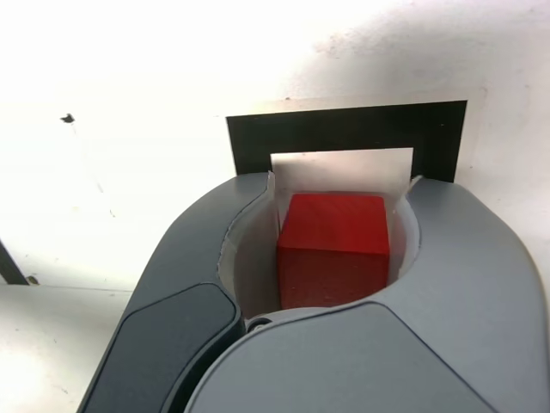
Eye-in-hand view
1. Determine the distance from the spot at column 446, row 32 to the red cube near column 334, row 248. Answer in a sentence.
The real-world distance between the spot at column 446, row 32 and the red cube near column 334, row 248 is approximately 8.6cm.
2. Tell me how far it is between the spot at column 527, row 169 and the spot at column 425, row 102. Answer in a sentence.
distance from the spot at column 527, row 169 to the spot at column 425, row 102 is roughly 5.2cm
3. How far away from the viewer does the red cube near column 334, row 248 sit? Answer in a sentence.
The red cube near column 334, row 248 lies at roughly 12.3cm from the camera.
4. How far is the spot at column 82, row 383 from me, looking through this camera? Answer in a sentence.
The distance from the camera to the spot at column 82, row 383 is 30.0cm.
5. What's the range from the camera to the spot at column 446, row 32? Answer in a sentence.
Along the camera's viewing axis, the spot at column 446, row 32 is 11.8cm out.
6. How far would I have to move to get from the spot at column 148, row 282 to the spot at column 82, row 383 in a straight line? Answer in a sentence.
Measured point to point, the spot at column 148, row 282 and the spot at column 82, row 383 are 29.7cm apart.
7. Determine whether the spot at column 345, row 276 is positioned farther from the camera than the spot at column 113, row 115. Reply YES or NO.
NO
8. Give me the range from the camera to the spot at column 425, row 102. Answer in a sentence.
The image puts the spot at column 425, row 102 at a depth of 13.1cm.
